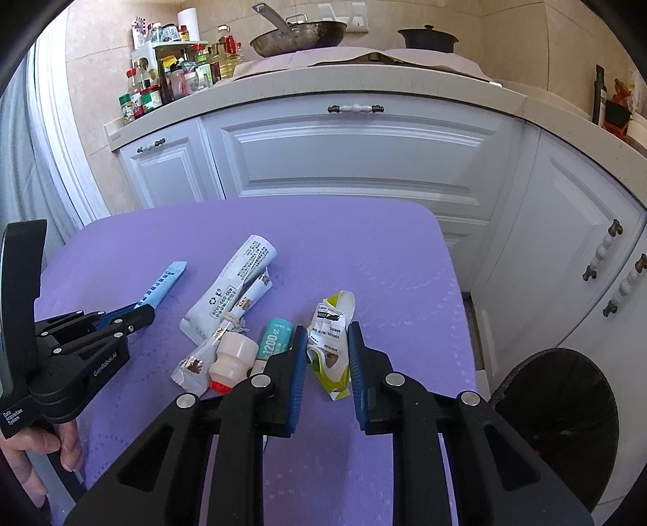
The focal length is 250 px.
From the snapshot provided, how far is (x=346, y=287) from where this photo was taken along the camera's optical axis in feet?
0.645

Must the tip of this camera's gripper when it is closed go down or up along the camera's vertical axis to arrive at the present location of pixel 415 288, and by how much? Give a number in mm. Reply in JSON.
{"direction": "up", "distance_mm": 24}

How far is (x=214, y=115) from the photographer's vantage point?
48.3 cm

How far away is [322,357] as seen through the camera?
0.113 meters

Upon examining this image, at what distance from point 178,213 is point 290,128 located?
337 mm

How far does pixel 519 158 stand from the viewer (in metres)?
0.425

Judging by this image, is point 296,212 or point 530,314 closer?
point 296,212

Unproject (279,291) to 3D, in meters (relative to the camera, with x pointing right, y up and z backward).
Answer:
(-0.039, -0.015, -0.199)

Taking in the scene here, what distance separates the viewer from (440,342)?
153mm

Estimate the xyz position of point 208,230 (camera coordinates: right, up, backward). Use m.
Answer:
(-0.143, 0.050, -0.275)

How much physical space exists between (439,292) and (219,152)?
63.0 centimetres

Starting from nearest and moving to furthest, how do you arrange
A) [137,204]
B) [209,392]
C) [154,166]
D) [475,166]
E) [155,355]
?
[209,392] < [155,355] < [475,166] < [154,166] < [137,204]

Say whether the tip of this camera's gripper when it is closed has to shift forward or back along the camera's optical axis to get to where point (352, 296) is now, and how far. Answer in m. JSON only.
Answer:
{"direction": "forward", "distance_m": 0.024}

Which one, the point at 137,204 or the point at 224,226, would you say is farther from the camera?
the point at 137,204

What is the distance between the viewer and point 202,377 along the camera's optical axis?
0.137 m

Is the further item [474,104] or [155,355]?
[474,104]

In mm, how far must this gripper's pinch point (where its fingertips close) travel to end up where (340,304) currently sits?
24

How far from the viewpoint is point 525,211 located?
0.436 meters

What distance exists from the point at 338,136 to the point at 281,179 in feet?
0.622

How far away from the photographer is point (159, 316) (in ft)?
0.616

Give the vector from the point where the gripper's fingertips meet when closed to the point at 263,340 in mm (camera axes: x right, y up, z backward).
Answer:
(-42, -8, -23)

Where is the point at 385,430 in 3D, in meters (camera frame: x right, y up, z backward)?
(0.018, -0.049, -0.064)

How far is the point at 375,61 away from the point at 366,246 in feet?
1.559

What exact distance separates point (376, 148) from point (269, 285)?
1.507 feet

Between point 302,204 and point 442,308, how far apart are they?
0.201 m

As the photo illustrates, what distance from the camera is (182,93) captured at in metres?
0.507

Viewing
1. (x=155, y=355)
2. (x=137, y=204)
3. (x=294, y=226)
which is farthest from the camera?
(x=137, y=204)
